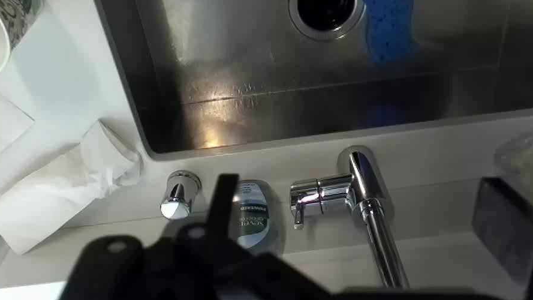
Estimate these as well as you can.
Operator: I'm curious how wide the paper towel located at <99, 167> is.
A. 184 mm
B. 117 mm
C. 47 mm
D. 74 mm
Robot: D.
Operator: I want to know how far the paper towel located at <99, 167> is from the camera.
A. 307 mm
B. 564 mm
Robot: B.
